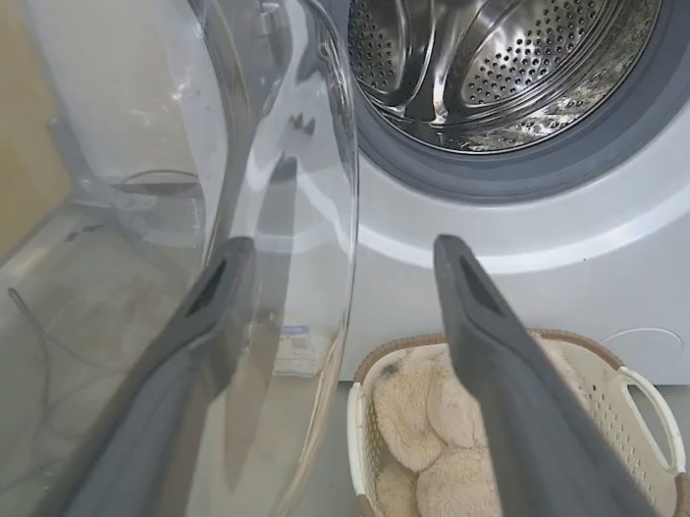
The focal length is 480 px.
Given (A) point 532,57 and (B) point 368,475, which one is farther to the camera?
(A) point 532,57

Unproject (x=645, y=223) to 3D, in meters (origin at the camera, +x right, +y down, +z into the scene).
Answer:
(0.309, -0.036, 0.483)

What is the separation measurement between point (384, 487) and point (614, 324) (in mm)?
326

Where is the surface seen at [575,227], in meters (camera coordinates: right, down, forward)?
(0.245, -0.033, 0.503)

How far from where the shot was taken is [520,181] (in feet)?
1.57

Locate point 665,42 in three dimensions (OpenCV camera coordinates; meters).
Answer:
(0.283, -0.189, 0.397)

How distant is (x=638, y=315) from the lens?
554mm

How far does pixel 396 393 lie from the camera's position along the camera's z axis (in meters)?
0.55

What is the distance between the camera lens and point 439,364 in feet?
1.80

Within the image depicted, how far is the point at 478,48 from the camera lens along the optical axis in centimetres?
74.7

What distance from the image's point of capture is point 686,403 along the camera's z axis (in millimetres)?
647

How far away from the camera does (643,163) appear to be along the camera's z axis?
1.481 ft

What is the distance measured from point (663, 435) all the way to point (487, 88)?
565 millimetres

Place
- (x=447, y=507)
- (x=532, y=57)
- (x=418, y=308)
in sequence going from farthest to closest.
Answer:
(x=532, y=57) > (x=418, y=308) > (x=447, y=507)

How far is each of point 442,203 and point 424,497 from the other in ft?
1.00

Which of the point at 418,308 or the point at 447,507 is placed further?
the point at 418,308

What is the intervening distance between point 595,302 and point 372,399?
0.908 feet

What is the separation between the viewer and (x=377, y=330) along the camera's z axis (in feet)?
1.99

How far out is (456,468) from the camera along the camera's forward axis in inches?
19.43

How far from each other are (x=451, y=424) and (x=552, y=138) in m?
0.31

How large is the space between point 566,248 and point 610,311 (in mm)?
105

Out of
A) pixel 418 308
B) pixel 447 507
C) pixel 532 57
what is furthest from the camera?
pixel 532 57
